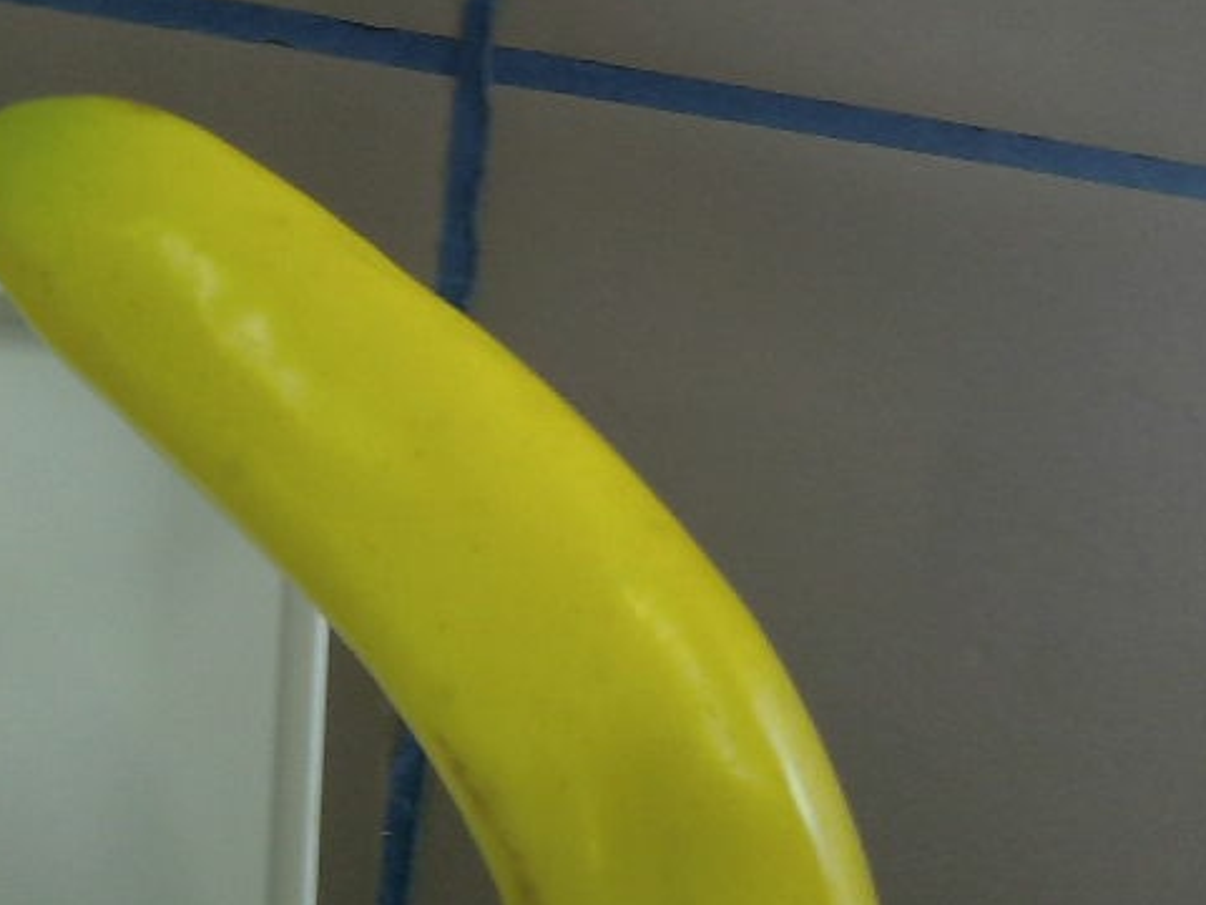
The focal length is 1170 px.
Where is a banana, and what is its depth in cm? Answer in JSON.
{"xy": [611, 725], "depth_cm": 11.5}
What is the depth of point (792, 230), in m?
0.307
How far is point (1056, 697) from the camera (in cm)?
30.8
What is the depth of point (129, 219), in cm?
13.5
